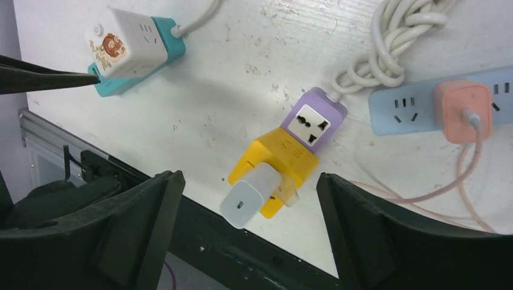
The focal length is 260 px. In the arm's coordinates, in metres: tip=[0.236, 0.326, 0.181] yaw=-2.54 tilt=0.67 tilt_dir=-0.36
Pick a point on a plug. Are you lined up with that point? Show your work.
Plug: pixel (462, 95)
Going straight down, the gripper lands at: (308, 119)
Gap right in the image ≈ 0.116 m
Gap up in the image ≈ 0.039 m
Image right, in the arm's axes = (cos(yaw), sin(yaw)) = (cos(-2.54), sin(-2.54)) = (-0.824, -0.566)
Image up, in the arm's axes = (-sin(yaw), cos(yaw)) = (0.566, -0.824)
Move = gap right · image right + gap up · image up = 0.116 · (-0.824, -0.566) + 0.039 · (0.566, -0.824) = (-0.074, -0.098) m
New position = tip + move = (0.236, 0.326) + (-0.074, -0.098) = (0.162, 0.228) m
Distance to move = √((-0.074)² + (-0.098)²) = 0.123 m
Lined up (within 0.02 m)? 0.123 ≥ 0.02, so no
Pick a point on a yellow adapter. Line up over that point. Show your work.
Yellow adapter: pixel (274, 149)
Going straight down, the gripper lands at: (308, 119)
Gap right in the image ≈ -0.017 m
Gap up in the image ≈ -0.018 m
Image right, in the arm's axes = (cos(yaw), sin(yaw)) = (cos(-2.54), sin(-2.54)) = (-0.824, -0.566)
Image up, in the arm's axes = (-sin(yaw), cos(yaw)) = (0.566, -0.824)
Move = gap right · image right + gap up · image up = -0.017 · (-0.824, -0.566) + (-0.018) · (0.566, -0.824) = (0.004, 0.024) m
New position = tip + move = (0.236, 0.326) + (0.004, 0.024) = (0.240, 0.350) m
Distance to move = √(0.004² + 0.024²) = 0.024 m
Lined up to begin with (within 0.02 m)? 0.024 ≥ 0.02, so no
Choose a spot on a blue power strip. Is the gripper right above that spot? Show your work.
Blue power strip: pixel (112, 86)
Going straight down, the gripper lands at: (308, 119)
Gap right in the image ≈ -0.283 m
Gap up in the image ≈ 0.021 m
Image right, in the arm's axes = (cos(yaw), sin(yaw)) = (cos(-2.54), sin(-2.54)) = (-0.824, -0.566)
Image up, in the arm's axes = (-sin(yaw), cos(yaw)) = (0.566, -0.824)
Move = gap right · image right + gap up · image up = -0.283 · (-0.824, -0.566) + 0.021 · (0.566, -0.824) = (0.245, 0.143) m
New position = tip + move = (0.236, 0.326) + (0.245, 0.143) = (0.481, 0.469) m
Distance to move = √(0.245² + 0.143²) = 0.284 m
Lined up (within 0.02 m)? 0.284 ≥ 0.02, so no
